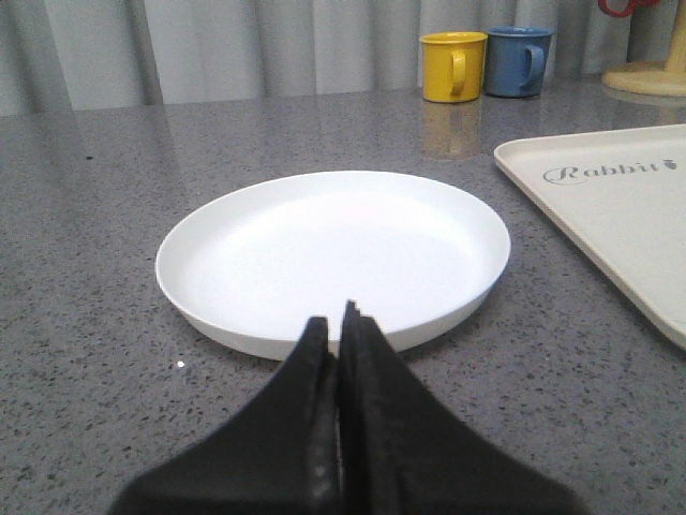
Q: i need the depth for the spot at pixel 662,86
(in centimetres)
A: 57.9 centimeters
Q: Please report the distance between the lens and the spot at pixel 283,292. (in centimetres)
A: 27.1 centimeters
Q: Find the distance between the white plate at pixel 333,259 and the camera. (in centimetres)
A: 30.0 centimeters
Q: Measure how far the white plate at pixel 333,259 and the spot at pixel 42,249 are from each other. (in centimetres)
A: 18.8 centimeters
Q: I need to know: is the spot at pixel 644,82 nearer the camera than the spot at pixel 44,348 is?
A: no
